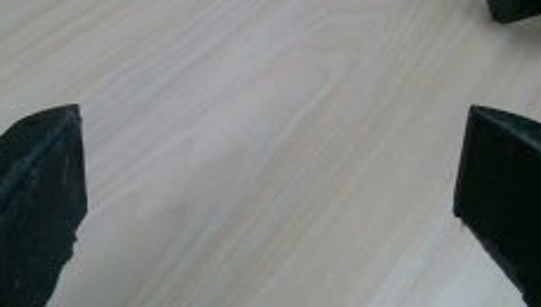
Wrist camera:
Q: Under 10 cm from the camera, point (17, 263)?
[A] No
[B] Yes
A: B
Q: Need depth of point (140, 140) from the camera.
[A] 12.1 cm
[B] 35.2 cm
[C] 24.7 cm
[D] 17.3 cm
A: C
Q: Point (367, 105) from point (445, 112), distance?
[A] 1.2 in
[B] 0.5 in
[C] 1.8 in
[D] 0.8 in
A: C
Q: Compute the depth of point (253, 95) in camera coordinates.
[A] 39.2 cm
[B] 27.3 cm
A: B
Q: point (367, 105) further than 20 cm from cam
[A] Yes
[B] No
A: A
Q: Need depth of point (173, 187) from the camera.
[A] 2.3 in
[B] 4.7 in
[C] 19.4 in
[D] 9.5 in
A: D
